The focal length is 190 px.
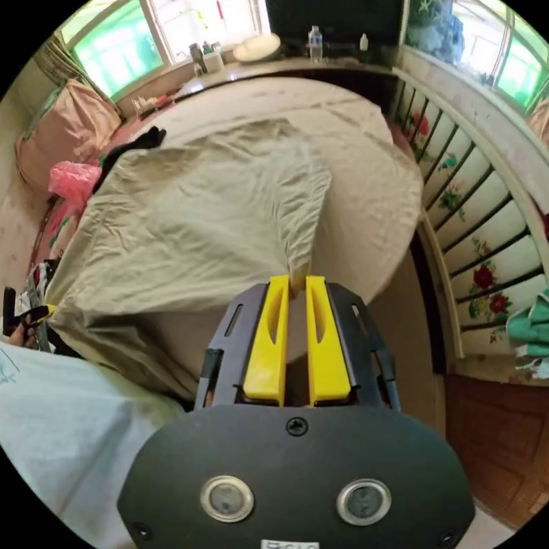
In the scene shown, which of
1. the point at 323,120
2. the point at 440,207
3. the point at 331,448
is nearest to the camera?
the point at 331,448

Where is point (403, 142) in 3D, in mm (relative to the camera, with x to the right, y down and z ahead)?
(392, -422, 432)

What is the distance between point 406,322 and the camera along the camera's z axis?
1.031 meters

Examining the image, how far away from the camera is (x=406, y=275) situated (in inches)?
43.88

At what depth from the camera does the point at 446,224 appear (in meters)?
0.680

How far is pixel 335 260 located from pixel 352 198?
0.536ft

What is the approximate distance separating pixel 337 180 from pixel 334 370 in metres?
0.452

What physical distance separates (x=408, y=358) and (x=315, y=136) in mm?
1295

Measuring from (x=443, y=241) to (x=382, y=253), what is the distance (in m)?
0.763

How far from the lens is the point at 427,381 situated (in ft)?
2.931

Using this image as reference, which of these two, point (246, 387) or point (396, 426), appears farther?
point (246, 387)

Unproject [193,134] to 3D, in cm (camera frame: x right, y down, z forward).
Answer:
(-32.1, -52.9, 59.5)

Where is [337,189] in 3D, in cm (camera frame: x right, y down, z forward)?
(14.2, -19.8, 40.2)

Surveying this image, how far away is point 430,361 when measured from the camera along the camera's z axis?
92.7 centimetres

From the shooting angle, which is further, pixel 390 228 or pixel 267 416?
pixel 390 228

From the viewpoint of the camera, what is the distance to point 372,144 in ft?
1.441

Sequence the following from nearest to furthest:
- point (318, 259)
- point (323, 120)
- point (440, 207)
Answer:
point (318, 259), point (323, 120), point (440, 207)

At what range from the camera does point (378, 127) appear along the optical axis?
0.466 m

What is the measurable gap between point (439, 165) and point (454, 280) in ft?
1.901

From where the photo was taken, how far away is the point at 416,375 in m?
0.922

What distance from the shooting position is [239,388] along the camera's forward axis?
0.200ft

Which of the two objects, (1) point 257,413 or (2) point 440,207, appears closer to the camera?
(1) point 257,413

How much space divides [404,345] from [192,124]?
1636mm
